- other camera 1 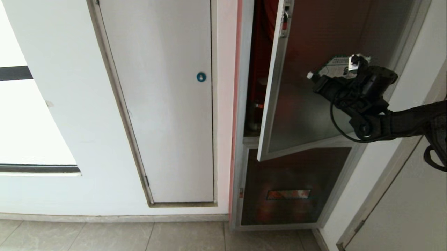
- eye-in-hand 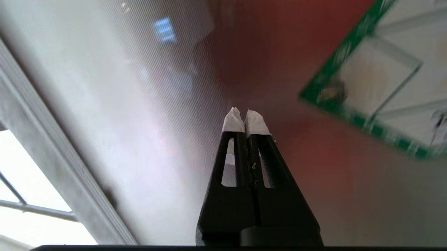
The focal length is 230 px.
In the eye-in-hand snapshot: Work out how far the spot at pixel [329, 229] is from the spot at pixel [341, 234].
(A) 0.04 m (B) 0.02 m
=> B
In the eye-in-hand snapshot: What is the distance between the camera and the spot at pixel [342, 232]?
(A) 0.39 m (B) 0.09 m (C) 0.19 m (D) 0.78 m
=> A
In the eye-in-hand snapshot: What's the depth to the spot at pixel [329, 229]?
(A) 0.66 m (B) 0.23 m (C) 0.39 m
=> C
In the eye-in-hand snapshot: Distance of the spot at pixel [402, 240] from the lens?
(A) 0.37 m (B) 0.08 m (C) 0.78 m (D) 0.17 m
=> A
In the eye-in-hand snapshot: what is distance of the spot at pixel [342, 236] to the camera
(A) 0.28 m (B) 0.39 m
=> B
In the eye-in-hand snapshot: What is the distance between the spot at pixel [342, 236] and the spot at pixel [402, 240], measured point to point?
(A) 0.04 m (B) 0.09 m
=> B
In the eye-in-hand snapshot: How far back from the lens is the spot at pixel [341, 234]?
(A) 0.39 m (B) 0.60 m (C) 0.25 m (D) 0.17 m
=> A
